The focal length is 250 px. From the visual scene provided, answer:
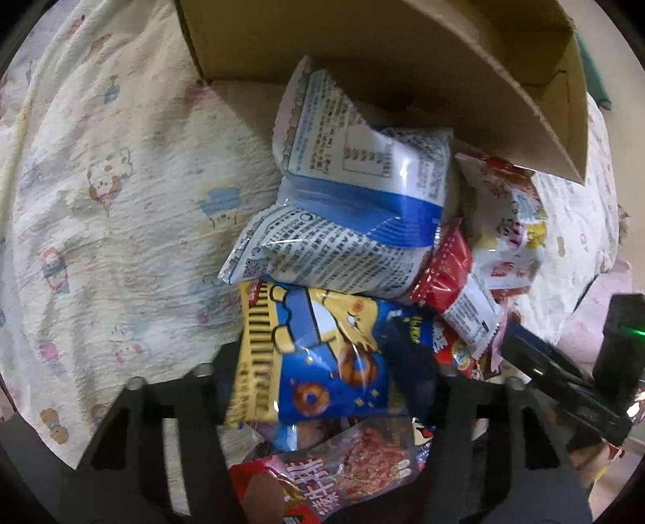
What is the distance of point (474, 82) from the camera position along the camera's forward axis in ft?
0.191

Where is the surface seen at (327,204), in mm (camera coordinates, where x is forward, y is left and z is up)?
(80, -1, 18)

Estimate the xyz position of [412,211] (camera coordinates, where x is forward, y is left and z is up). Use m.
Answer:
(0.075, -0.028, 0.015)

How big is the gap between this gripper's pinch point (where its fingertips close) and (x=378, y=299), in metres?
0.041

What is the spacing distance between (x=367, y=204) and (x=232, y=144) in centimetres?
7.2

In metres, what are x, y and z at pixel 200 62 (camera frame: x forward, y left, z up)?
(0.072, 0.053, 0.084)

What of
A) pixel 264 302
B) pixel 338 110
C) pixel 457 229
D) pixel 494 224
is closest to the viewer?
pixel 338 110

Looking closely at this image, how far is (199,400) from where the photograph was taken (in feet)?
0.199

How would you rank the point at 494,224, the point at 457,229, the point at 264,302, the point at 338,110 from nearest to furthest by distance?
the point at 338,110 → the point at 264,302 → the point at 457,229 → the point at 494,224

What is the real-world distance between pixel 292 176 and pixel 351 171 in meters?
0.021

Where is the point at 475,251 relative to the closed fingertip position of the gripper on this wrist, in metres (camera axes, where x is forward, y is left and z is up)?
(0.002, -0.093, 0.039)

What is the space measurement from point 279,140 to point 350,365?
0.085m

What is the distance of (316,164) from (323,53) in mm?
43

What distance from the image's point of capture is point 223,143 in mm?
101

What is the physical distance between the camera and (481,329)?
12.7cm

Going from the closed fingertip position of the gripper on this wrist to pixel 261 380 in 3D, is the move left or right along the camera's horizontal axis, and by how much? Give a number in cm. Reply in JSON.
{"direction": "left", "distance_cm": 2.2}

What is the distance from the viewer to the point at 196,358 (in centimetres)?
10.6

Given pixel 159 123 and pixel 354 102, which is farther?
pixel 354 102

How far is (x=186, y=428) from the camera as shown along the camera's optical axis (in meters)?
0.049

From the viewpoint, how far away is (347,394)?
0.082m

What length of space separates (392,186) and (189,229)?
3.42 inches

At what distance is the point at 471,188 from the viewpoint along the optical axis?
0.149 m

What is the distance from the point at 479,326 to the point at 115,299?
202 millimetres

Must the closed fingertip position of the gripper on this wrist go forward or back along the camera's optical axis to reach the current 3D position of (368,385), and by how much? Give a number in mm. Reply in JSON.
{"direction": "back", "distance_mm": 45}

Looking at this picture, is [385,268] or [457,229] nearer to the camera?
[385,268]

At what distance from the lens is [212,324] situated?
109 mm
